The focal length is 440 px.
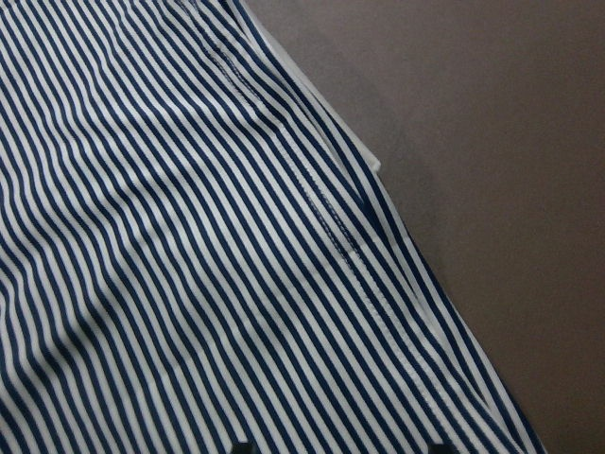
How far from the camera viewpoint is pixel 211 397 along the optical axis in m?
0.191

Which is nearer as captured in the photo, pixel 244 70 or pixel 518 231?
pixel 518 231

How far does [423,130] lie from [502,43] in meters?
0.070

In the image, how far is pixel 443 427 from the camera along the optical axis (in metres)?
0.179

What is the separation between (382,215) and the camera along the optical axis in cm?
20.9

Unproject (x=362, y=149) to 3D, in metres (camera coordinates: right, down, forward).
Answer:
(0.030, -0.039, 0.225)

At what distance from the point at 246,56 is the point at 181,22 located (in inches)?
1.99

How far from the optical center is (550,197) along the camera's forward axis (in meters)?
0.209

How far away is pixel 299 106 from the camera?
0.758ft

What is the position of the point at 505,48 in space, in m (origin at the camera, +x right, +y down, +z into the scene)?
(0.110, -0.096, 0.238)

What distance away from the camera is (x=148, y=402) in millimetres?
192

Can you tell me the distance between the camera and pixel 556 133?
0.219 metres

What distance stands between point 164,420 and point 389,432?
3.79 inches

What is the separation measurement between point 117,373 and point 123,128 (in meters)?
0.126

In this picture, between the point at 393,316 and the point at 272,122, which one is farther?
the point at 272,122

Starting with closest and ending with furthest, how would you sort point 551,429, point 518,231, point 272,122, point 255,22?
point 551,429 → point 518,231 → point 272,122 → point 255,22

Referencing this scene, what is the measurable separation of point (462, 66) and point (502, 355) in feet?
0.492

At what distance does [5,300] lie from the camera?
0.214m

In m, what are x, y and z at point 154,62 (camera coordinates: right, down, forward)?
(-0.086, -0.094, 0.253)

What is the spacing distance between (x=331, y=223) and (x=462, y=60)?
4.68 inches

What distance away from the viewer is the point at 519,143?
21.9 cm

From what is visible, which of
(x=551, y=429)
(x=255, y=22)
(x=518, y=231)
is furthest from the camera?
(x=255, y=22)

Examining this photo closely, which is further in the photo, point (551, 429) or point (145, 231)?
point (145, 231)
